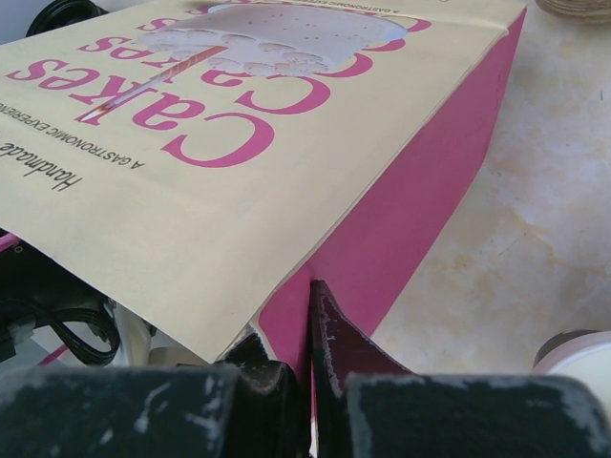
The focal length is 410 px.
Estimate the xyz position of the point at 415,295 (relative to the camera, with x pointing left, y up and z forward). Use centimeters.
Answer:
(-8.8, -5.3, 32.6)

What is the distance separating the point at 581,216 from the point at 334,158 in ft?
0.76

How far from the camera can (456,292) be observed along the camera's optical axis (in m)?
0.31

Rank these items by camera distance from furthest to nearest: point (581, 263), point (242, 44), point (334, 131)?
point (581, 263)
point (242, 44)
point (334, 131)

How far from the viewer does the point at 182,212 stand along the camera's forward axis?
12.1cm

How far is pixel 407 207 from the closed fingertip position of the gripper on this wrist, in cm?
5.6

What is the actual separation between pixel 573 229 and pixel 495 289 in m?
0.07

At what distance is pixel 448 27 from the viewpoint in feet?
0.72

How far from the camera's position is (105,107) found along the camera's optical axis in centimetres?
16.4

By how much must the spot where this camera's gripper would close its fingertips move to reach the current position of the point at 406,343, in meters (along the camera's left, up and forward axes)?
(-0.079, -0.070, 0.177)

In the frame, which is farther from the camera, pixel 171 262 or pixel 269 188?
pixel 269 188

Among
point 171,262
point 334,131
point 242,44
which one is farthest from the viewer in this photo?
point 242,44

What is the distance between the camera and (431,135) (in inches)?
6.52

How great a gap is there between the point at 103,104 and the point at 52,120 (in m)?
0.02

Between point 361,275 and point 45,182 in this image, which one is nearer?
point 45,182

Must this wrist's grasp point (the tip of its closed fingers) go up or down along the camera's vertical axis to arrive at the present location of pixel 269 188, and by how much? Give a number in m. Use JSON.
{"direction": "up", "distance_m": 0.034}

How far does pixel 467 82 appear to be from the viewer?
184 mm

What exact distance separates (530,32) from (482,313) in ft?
0.71

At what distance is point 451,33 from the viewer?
0.21m

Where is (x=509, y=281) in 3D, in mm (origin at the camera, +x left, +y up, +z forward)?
(-150, -39, 297)

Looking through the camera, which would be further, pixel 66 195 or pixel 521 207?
pixel 521 207

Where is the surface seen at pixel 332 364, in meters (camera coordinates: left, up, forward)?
(-0.005, -0.025, 0.078)

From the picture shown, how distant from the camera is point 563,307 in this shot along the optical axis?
28.0 centimetres

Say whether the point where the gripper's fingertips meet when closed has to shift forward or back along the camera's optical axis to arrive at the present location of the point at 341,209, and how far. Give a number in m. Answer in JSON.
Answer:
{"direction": "back", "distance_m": 0.026}

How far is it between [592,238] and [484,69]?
0.16 metres

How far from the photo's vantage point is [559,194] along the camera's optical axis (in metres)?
0.29

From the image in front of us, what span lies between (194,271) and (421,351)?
26.1cm
